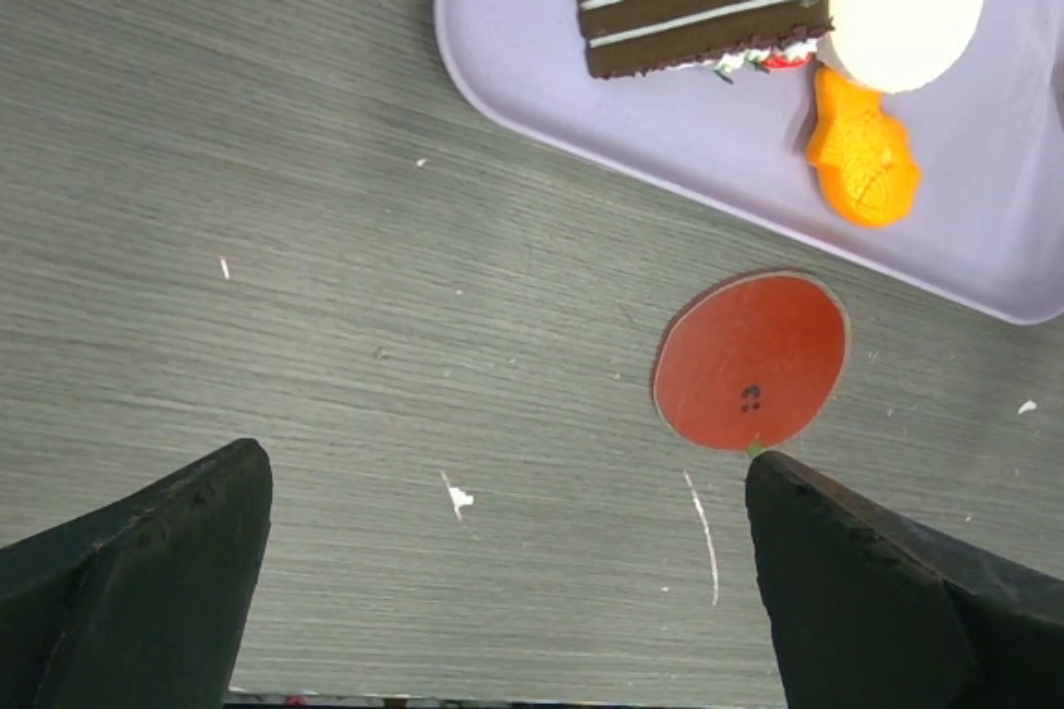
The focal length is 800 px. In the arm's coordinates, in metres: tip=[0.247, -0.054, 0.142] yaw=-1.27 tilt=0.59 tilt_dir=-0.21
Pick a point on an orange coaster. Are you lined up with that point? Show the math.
Orange coaster: pixel (753, 352)
Spot straight below the gripper: (387, 289)
Error right in the picture ~ 0.144 m
Error up in the picture ~ -0.037 m
Picture right, in the arm's axes = (cos(yaw), sin(yaw)) = (cos(-1.27), sin(-1.27)) = (0.296, -0.955)
Picture up, in the arm's axes = (-sin(yaw), cos(yaw)) = (0.955, 0.296)
Move = error right * picture right + error up * picture up = 0.144 * (0.296, -0.955) + (-0.037) * (0.955, 0.296) = (0.007, -0.148) m
Target = tip + move = (0.247, -0.054) + (0.007, -0.148) = (0.254, -0.202) m
Length of the move = sqrt(0.007**2 + (-0.148)**2) = 0.148 m
Lined up (within 0.02 m)? 0.148 >= 0.02, so no
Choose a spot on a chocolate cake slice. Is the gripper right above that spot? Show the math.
Chocolate cake slice: pixel (715, 4)
Spot straight below the gripper: (387, 289)
Error right in the picture ~ 0.092 m
Error up in the picture ~ 0.087 m
Picture right, in the arm's axes = (cos(yaw), sin(yaw)) = (cos(-1.27), sin(-1.27)) = (0.296, -0.955)
Picture up, in the arm's axes = (-sin(yaw), cos(yaw)) = (0.955, 0.296)
Move = error right * picture right + error up * picture up = 0.092 * (0.296, -0.955) + 0.087 * (0.955, 0.296) = (0.110, -0.062) m
Target = tip + move = (0.247, -0.054) + (0.110, -0.062) = (0.357, -0.116) m
Length of the move = sqrt(0.110**2 + (-0.062)**2) = 0.126 m
Lined up (within 0.02 m)? 0.126 >= 0.02, so no
